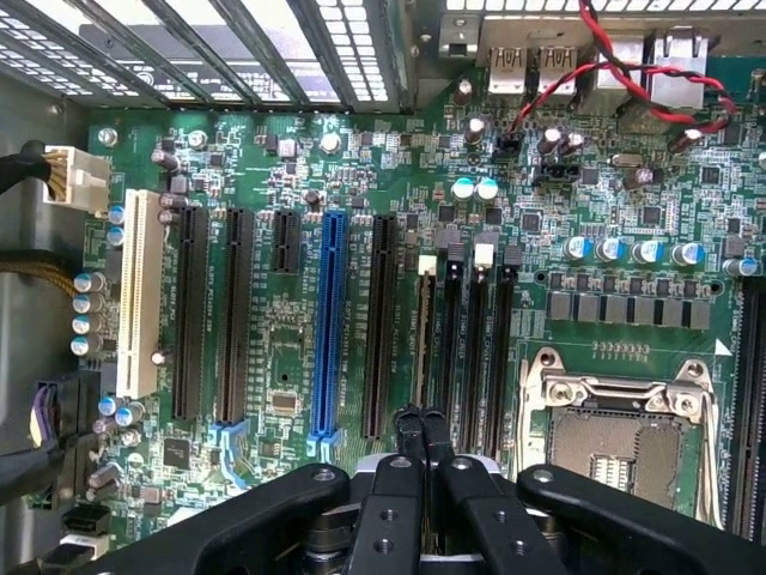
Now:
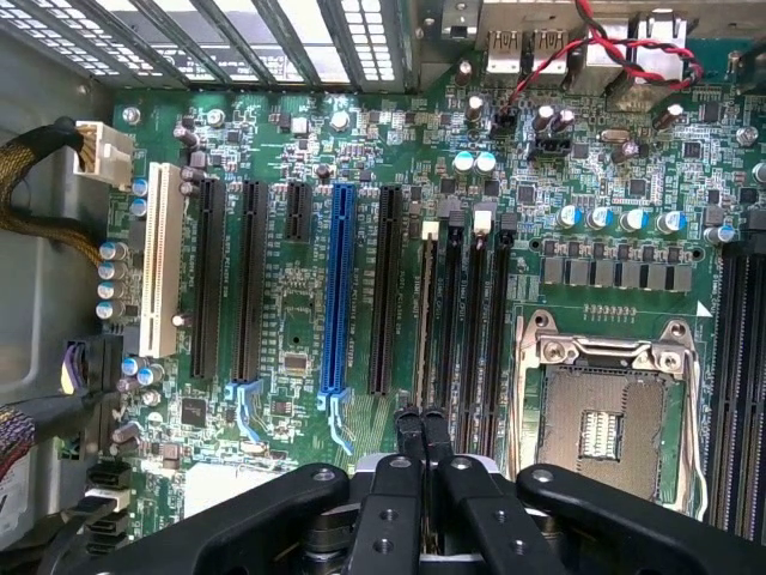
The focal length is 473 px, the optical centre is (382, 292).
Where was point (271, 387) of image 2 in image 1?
[258, 427]
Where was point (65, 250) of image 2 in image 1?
[36, 284]
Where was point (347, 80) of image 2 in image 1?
[337, 100]
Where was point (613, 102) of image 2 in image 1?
[625, 123]
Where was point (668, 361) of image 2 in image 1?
[684, 404]
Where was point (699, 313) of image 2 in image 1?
[718, 351]
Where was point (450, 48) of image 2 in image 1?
[449, 65]
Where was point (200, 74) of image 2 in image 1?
[180, 93]
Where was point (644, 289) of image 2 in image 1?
[658, 325]
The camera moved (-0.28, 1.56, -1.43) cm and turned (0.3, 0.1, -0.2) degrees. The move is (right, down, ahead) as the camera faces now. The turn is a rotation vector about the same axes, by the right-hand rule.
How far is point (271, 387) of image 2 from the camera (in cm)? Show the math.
Same point in image 1: (258, 427)
Lens distortion: small
Without the rotation = (258, 427) rotated by (-0.3, -0.1, 0.2) degrees = (256, 429)
Disparity in y = 429 - 387 = 42 px
Pixels from centre = 429 - 292 = 137 px
Depth = (focal length * move down - pixels from centre * move ahead) / disparity = (473 * 1.56 - 137 * (-1.43)) / 42 = (737.88 - (-195.91)) / 42 = 933.79 / 42 = 22.2 cm
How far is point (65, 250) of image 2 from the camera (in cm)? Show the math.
Same point in image 1: (36, 284)
Lens distortion: small
Without the rotation = (36, 284) rotated by (-0.3, -0.1, 0.2) degrees = (35, 285)
Disparity in y = 285 - 250 = 35 px
Pixels from centre = 285 - 292 = -7 px
Depth = (focal length * move down - pixels from centre * move ahead) / disparity = (473 * 1.56 - (-7) * (-1.43)) / 35 = (737.88 - 10.01) / 35 = 727.87 / 35 = 20.8 cm
